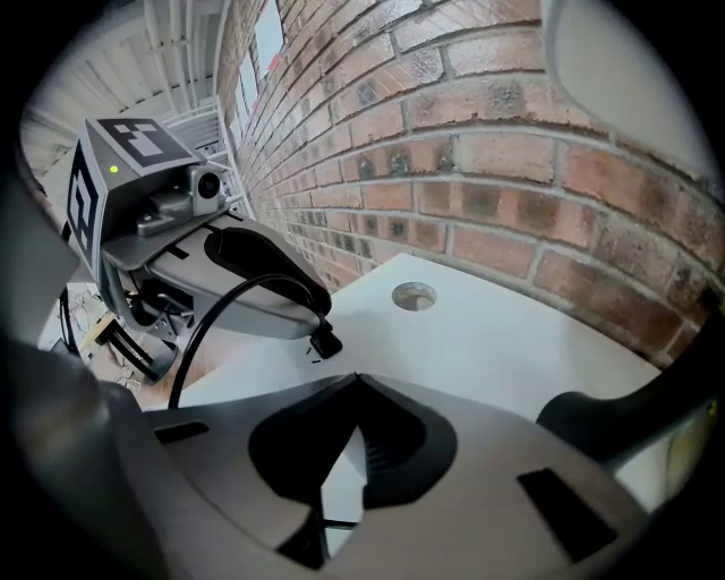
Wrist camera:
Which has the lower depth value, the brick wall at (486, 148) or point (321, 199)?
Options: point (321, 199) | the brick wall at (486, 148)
the brick wall at (486, 148)
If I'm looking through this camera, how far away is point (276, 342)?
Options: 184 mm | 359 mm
184 mm
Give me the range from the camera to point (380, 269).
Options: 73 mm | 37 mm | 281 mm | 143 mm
281 mm
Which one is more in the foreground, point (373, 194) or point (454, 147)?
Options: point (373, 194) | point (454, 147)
point (454, 147)
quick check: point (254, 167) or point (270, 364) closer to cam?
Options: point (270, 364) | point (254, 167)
point (270, 364)
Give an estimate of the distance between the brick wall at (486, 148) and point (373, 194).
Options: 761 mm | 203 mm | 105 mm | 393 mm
203 mm
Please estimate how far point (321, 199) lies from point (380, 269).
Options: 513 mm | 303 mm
303 mm
